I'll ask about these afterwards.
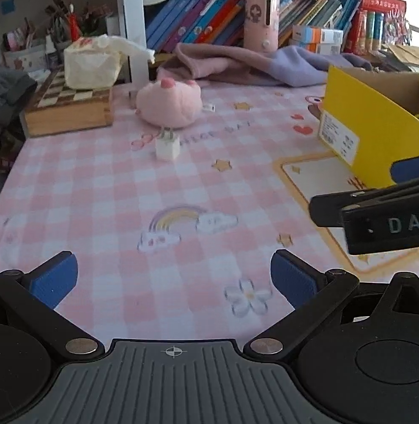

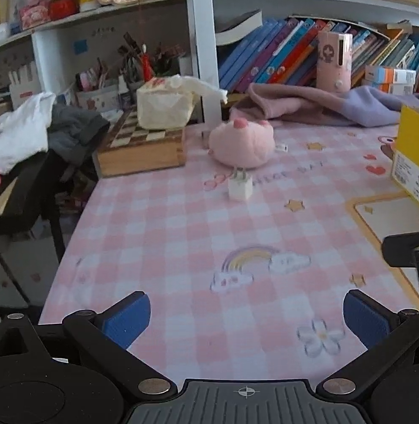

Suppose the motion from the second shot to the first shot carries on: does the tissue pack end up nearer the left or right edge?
left
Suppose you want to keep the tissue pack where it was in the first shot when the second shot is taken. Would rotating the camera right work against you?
no
